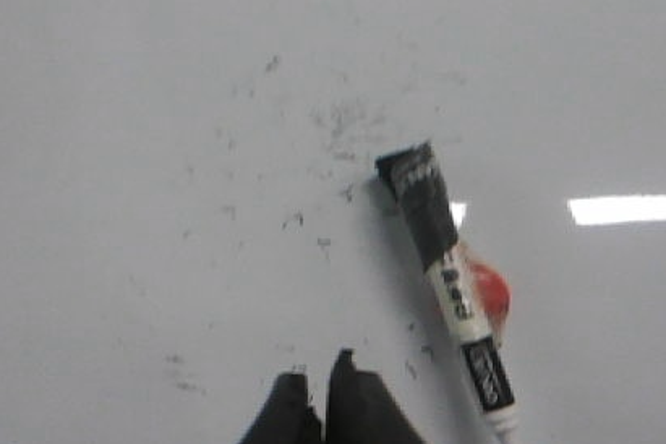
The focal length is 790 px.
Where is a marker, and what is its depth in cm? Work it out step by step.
Position in the image: (412, 175)
Endpoints: (401, 152), (518, 424)
Apparent span = √((518 − 401)² + (424 − 152)²) = 296 px
Real span ≈ 11.2 cm
Distance from the camera = focal length × real span ÷ apparent span = 790 × 11.2 ÷ 296 = 29.9 cm
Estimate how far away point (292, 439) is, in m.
0.101
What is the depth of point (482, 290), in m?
0.309
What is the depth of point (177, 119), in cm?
33.3
